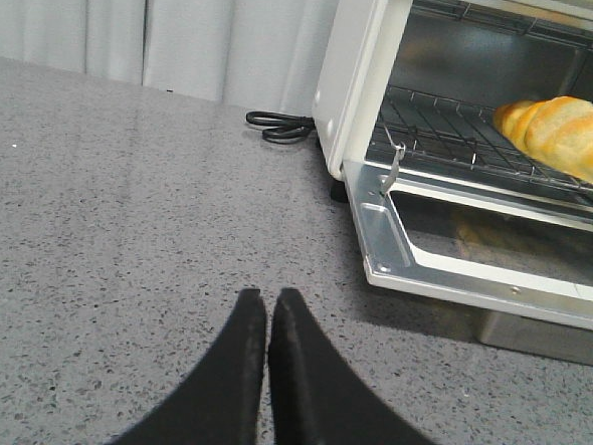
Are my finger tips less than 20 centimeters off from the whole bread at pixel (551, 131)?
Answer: no
